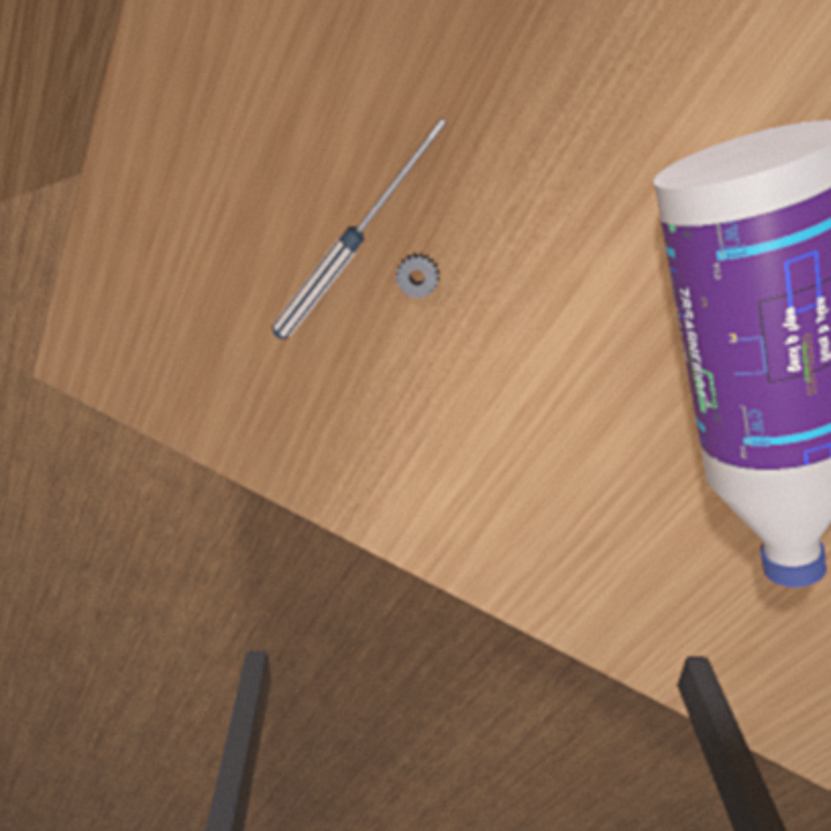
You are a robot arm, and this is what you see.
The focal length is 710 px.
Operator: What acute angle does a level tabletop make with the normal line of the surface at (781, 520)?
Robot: Approximately 58°
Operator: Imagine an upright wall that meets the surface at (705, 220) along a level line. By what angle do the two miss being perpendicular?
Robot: Approximately 40°
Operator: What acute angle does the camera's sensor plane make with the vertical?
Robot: Approximately 61°
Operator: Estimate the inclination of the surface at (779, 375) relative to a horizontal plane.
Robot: Approximately 8°
